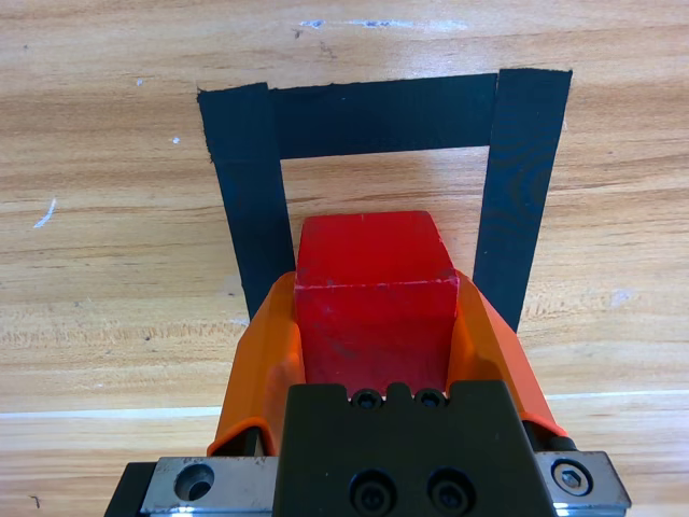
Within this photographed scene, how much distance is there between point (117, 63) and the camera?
0.370 feet

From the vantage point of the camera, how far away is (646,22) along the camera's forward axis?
107mm

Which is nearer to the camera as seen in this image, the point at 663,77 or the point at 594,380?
the point at 663,77

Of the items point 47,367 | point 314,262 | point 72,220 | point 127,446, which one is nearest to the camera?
point 314,262

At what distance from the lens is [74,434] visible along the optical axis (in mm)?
197

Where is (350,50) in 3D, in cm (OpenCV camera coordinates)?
(0.2, -5.6, 11.1)

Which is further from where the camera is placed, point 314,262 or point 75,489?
point 75,489

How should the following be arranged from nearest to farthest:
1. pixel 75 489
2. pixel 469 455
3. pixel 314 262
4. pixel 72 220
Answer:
1. pixel 469 455
2. pixel 314 262
3. pixel 72 220
4. pixel 75 489

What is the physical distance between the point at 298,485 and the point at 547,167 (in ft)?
0.37

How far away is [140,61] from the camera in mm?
112

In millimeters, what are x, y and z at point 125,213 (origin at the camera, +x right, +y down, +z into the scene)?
(-71, -16, 136)

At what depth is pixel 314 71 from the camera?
11.4 cm

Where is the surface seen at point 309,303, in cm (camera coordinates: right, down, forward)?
(-0.8, 1.0, 10.4)

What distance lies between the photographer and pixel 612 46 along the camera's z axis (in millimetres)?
110

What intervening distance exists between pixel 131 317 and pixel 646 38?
18.4cm

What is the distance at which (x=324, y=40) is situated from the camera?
0.11 meters

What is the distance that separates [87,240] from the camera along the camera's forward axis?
0.14 metres

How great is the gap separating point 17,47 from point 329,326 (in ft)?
0.36

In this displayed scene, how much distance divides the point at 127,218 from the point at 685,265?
0.19 meters

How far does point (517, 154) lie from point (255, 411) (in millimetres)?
101

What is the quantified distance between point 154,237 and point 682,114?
0.16m

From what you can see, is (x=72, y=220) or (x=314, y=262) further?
(x=72, y=220)

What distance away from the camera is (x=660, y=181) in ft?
0.42
